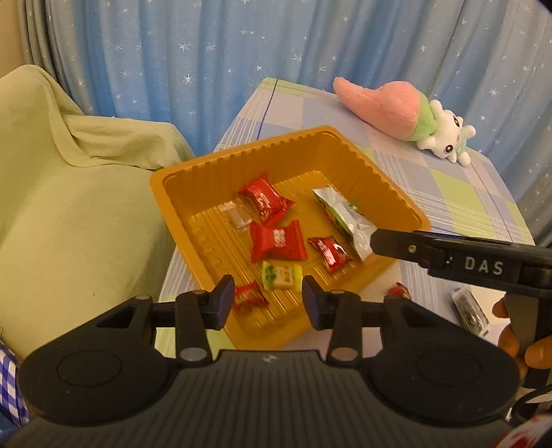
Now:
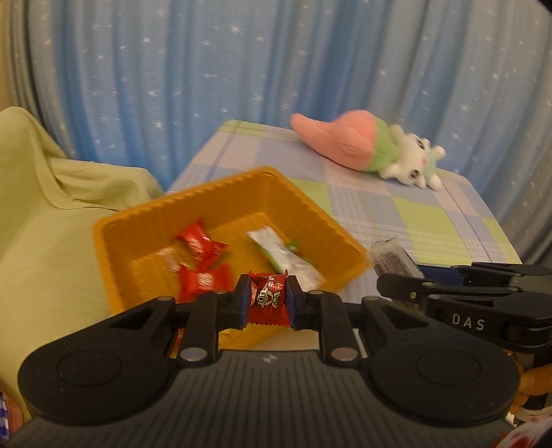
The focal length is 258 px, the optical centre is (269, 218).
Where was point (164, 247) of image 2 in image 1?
[224, 201]
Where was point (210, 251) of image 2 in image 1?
[278, 206]
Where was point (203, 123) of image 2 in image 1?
[236, 79]
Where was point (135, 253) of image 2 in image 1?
[193, 208]
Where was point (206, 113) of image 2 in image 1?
[240, 70]
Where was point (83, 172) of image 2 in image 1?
[103, 128]
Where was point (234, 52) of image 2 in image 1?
[274, 11]
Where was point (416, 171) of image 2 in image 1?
[450, 147]
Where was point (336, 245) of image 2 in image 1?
[397, 208]
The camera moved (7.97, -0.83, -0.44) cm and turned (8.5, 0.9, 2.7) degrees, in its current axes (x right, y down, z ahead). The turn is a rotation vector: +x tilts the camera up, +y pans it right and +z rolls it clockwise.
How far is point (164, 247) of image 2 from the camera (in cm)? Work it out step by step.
Same point in image 1: (224, 201)
Lens distortion: too large to triangulate
Depth ≈ 32.6 cm
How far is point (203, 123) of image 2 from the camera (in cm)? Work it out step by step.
Same point in image 1: (236, 79)
Lens distortion: too large to triangulate
Depth ≈ 76.7 cm
